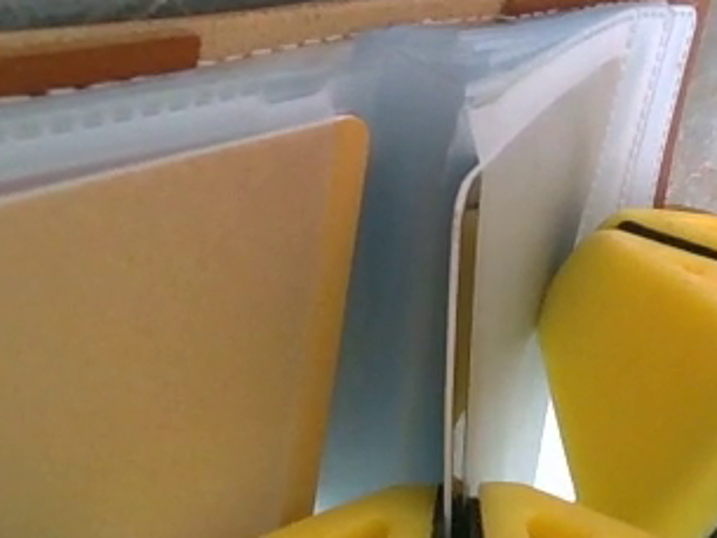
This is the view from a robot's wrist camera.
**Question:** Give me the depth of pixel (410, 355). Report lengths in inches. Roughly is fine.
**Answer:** I'd say 4 inches.

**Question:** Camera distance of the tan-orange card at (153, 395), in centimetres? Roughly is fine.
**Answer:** The depth is 7 centimetres.

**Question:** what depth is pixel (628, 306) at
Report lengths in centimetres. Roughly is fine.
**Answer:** Estimated at 10 centimetres.

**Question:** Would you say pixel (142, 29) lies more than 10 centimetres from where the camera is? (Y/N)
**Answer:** N.

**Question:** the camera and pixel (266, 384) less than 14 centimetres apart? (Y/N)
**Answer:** Y.

